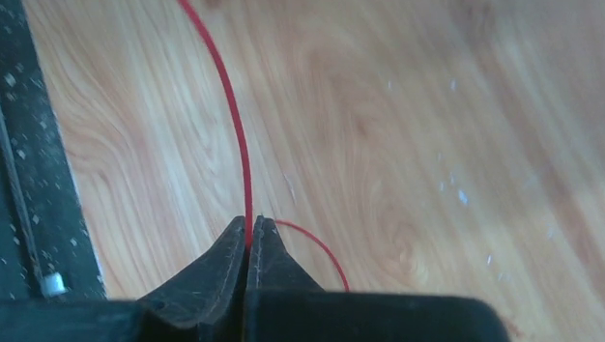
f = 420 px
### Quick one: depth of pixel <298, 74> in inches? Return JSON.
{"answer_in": 10.1}

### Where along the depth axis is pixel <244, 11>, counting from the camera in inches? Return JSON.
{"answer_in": 10.4}

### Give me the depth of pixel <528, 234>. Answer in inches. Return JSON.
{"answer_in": 9.9}

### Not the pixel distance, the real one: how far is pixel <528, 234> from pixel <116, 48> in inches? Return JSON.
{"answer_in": 10.7}

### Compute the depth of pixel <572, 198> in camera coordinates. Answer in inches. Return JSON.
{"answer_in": 10.2}

